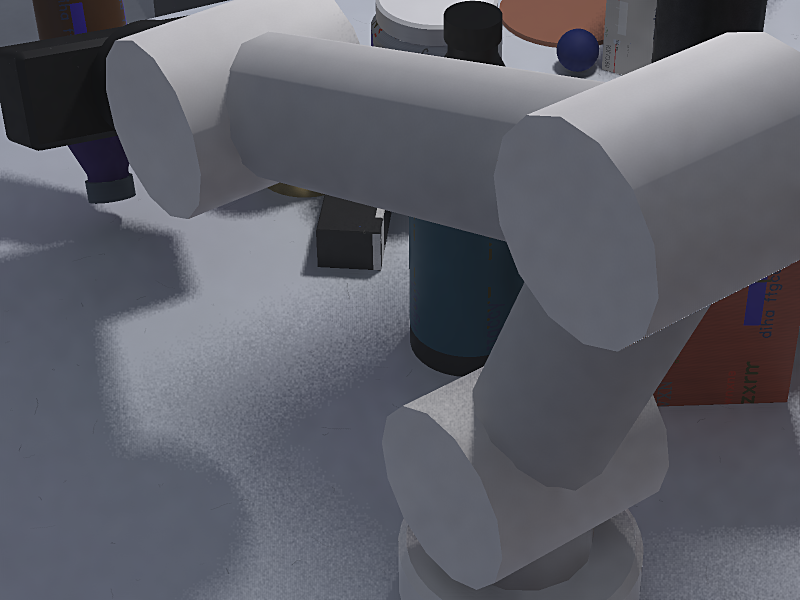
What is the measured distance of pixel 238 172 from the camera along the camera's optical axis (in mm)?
835

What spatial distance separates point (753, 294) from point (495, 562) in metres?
0.245

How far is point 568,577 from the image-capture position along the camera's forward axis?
33.04 inches

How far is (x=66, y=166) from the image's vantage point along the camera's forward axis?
1184mm

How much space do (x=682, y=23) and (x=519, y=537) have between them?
42.4 cm

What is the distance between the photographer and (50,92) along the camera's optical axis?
0.974 meters

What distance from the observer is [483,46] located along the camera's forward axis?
0.900 metres

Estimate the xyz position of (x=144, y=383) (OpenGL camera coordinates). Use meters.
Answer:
(-0.145, -0.047, -1.009)

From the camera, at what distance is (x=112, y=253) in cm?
110.7

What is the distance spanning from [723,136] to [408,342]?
43.9 centimetres

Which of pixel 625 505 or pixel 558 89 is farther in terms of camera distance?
pixel 625 505

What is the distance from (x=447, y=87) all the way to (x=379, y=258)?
14.70 inches

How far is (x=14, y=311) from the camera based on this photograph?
106.2 centimetres

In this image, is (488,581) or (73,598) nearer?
(488,581)

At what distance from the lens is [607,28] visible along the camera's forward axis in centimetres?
125.2

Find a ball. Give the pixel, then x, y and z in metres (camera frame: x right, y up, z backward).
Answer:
[577,50], at (0.125, 0.176, -1.252)

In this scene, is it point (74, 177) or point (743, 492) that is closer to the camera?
point (743, 492)

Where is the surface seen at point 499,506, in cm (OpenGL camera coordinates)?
(4.3, -8.9, -76.9)
